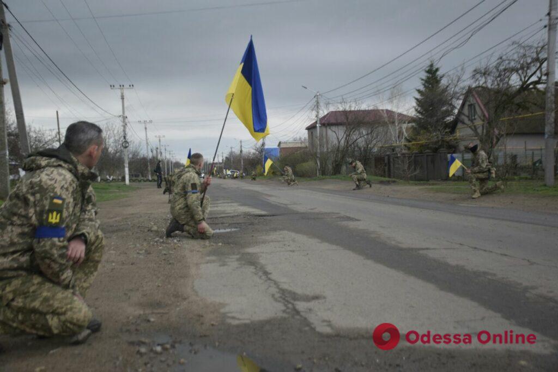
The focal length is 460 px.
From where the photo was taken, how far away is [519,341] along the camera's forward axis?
3.55 meters

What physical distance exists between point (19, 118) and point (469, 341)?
17.3 metres

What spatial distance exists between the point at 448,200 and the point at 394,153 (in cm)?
2039

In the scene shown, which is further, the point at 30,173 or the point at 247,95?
the point at 247,95

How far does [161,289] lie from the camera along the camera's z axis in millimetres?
5223

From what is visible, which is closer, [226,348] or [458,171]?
[226,348]

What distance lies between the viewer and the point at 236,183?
4862 centimetres

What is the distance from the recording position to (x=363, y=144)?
4075 cm

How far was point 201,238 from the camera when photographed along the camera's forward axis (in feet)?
28.4

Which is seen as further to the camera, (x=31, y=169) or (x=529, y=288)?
(x=529, y=288)

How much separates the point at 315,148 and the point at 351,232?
34.7 meters

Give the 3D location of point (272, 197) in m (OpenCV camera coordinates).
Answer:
(-0.28, 0.51, 20.83)

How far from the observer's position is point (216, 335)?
3791mm

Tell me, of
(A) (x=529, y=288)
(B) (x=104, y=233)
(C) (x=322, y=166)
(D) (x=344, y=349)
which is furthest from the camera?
(C) (x=322, y=166)

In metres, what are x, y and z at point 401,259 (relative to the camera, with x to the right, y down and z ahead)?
(1.75, 1.05, 6.58)

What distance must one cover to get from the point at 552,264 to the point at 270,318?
163 inches

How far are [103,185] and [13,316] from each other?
136 feet

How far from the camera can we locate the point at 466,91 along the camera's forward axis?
94.4ft

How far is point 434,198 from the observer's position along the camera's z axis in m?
18.4

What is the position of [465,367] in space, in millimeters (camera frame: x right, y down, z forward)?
(1275, 1238, 3135)

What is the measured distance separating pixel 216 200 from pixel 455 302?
51.9 feet

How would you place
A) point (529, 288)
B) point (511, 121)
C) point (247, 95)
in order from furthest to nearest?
point (511, 121) > point (247, 95) > point (529, 288)

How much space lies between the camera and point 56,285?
3.49 m
